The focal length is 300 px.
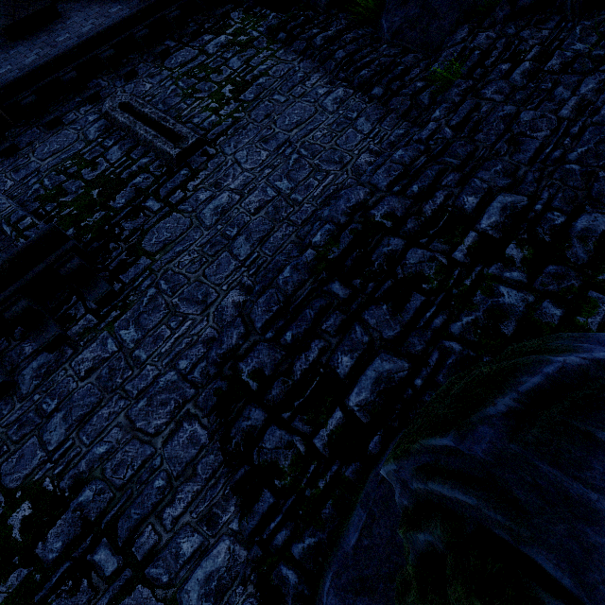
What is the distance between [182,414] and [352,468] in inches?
86.7

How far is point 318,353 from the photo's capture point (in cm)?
375

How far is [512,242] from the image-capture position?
3902 mm

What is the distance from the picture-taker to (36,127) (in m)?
6.42

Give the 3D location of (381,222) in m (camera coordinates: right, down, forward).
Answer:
(1.15, -1.16, 4.41)

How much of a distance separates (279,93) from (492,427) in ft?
23.6

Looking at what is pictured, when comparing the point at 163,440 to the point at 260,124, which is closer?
the point at 163,440

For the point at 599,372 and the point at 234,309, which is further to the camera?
the point at 234,309

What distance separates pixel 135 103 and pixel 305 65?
149 inches

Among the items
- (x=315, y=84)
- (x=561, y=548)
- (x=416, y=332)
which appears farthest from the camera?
(x=315, y=84)

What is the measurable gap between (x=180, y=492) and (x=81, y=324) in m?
2.80

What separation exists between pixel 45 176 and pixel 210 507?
6569 mm

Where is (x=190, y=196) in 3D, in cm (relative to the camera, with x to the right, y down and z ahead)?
(-200, -190, 540)

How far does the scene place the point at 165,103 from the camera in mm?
6508

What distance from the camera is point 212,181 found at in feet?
18.1

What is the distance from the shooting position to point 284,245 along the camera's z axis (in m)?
4.87

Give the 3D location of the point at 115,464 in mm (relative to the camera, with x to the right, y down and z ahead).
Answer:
(-2286, 1985, 3703)

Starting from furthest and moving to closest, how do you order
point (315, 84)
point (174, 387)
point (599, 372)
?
1. point (315, 84)
2. point (174, 387)
3. point (599, 372)

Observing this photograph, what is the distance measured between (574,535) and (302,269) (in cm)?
355

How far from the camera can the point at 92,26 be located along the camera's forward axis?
7.20m

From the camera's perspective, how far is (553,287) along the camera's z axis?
3.51m

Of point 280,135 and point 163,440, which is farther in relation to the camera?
point 280,135

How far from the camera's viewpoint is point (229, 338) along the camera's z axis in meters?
4.15
